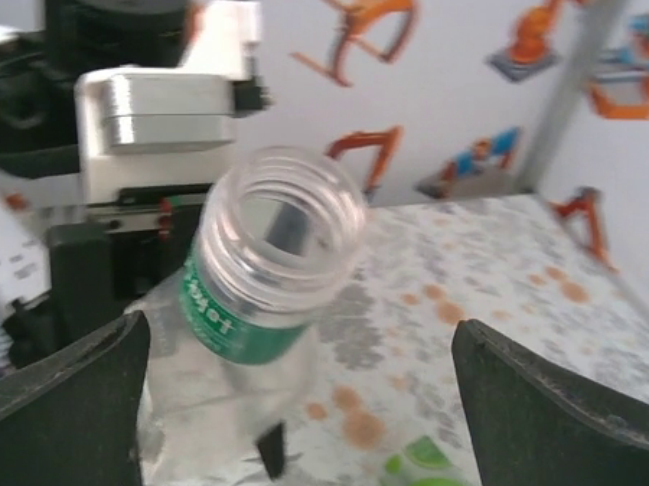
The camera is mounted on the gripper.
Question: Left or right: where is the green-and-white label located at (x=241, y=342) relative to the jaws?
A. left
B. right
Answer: A

